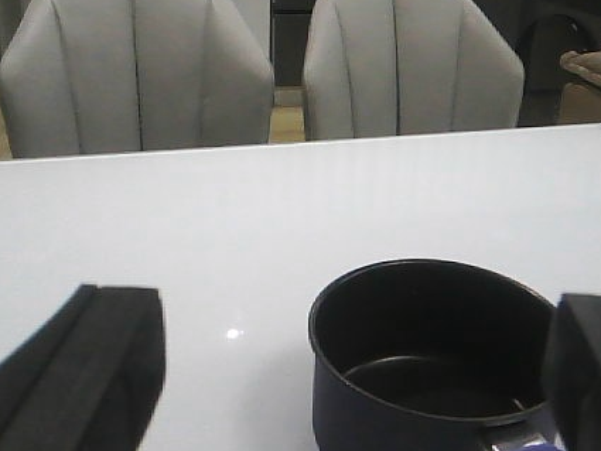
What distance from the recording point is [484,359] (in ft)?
1.666

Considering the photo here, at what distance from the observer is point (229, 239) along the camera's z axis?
721 millimetres

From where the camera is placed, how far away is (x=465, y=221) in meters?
0.772

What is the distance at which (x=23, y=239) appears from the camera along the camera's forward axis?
28.21 inches

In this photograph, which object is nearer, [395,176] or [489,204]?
[489,204]

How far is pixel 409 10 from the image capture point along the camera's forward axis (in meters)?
1.426

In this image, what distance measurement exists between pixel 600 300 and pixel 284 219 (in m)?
0.671

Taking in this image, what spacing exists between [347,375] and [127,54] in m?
0.998

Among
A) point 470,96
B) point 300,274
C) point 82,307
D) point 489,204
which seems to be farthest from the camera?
point 470,96

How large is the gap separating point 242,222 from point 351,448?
0.377m

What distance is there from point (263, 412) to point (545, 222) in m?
0.431

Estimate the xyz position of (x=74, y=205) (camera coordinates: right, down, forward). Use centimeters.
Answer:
(-24.8, -2.3, 78.7)

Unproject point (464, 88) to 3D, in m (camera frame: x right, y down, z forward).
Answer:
(0.345, -0.289, 1.427)

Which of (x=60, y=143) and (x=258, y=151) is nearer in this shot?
(x=258, y=151)

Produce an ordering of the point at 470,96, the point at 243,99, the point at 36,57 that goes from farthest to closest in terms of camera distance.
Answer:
the point at 470,96, the point at 243,99, the point at 36,57

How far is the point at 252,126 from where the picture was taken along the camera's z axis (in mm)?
1326

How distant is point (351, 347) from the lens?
1.691ft

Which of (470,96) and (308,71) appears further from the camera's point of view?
(470,96)

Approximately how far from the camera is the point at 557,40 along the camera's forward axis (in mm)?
2184

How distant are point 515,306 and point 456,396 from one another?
82mm

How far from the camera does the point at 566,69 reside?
1.872 metres

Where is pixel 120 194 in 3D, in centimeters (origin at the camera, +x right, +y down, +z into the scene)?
(-20.5, -3.7, 81.6)

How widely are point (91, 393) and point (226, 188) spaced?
0.759m
